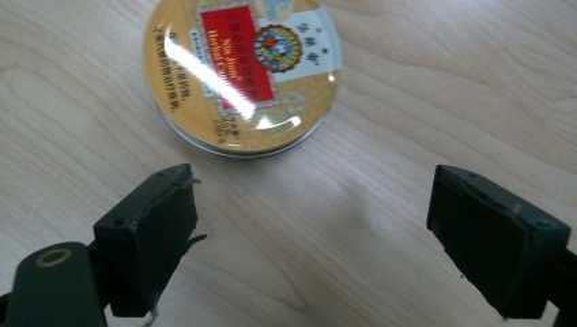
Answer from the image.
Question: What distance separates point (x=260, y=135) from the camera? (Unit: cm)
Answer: Point (x=260, y=135) sits about 9.9 cm away.

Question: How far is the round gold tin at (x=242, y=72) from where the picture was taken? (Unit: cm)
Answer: Roughly 10.1 cm.

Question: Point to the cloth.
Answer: I can't find the cloth in this picture.

